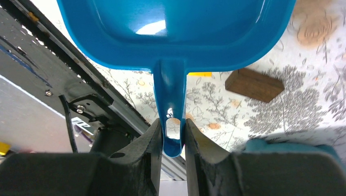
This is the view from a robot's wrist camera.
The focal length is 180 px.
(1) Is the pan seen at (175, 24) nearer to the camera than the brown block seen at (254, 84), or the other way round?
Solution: the pan
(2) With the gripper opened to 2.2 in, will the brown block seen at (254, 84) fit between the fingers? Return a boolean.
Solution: true
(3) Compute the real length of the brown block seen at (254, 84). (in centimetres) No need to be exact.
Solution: around 6 cm
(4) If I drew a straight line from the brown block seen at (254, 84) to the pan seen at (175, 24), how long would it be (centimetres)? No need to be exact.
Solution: around 13 cm
